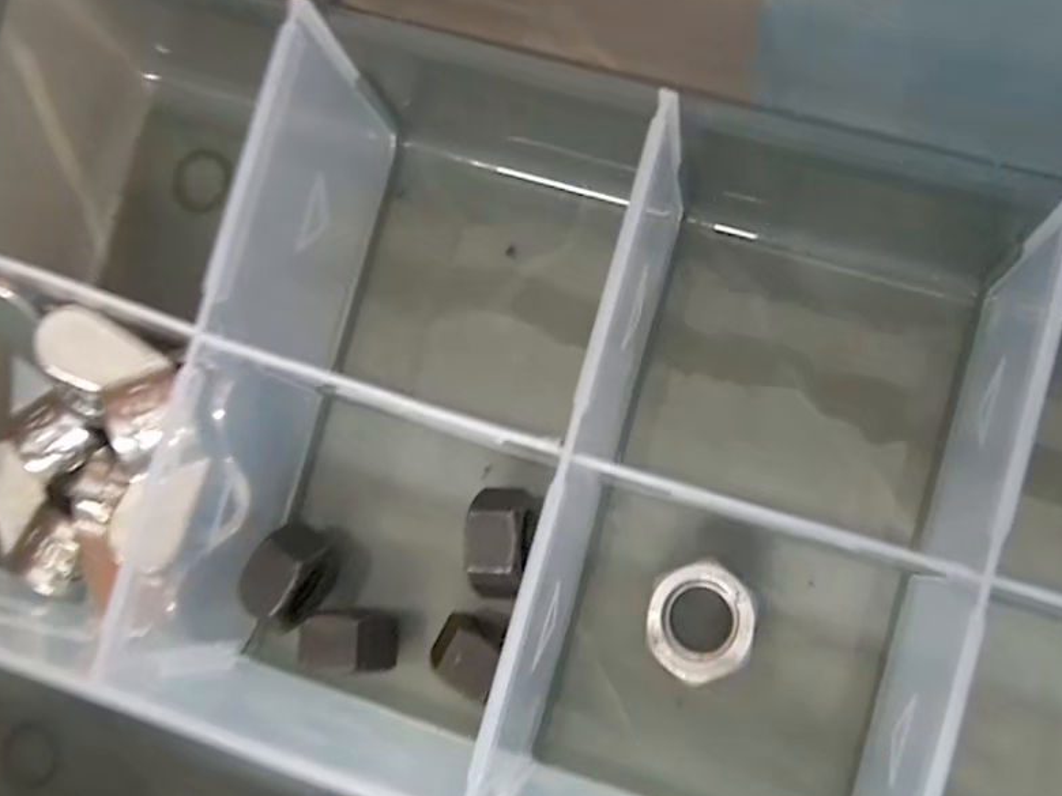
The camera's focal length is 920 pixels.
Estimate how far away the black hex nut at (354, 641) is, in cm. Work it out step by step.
True size: about 2.1 cm
Opposite edges: (298, 641), (399, 641)
Apparent size = 399 - 298 = 101 px
Depth = focal length * true size / apparent size = 920 * 2.1 / 101 = 19.1 cm
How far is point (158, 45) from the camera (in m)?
0.220
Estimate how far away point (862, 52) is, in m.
0.215
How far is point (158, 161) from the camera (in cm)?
23.5
